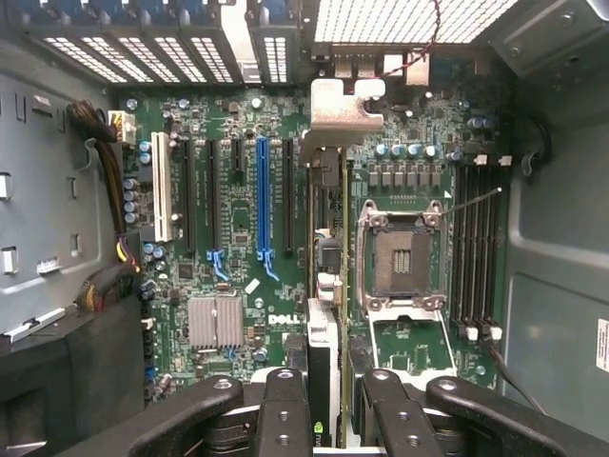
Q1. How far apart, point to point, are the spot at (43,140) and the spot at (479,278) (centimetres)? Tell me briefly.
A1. Taking depth into account, the spot at (43,140) and the spot at (479,278) are 33.3 centimetres apart.

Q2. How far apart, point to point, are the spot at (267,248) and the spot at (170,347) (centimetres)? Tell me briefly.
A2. Taking depth into account, the spot at (267,248) and the spot at (170,347) are 12.2 centimetres apart.

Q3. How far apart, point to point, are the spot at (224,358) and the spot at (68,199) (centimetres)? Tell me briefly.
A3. Taking depth into account, the spot at (224,358) and the spot at (68,199) are 17.4 centimetres apart.

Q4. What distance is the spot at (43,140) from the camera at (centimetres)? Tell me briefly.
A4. Seen from the camera, the spot at (43,140) lies at a depth of 22.1 centimetres.

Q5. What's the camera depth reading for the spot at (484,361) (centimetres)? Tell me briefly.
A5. The spot at (484,361) has a depth from the camera of 33.0 centimetres.

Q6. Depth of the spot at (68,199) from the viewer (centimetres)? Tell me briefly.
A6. Seen from the camera, the spot at (68,199) lies at a depth of 24.6 centimetres.

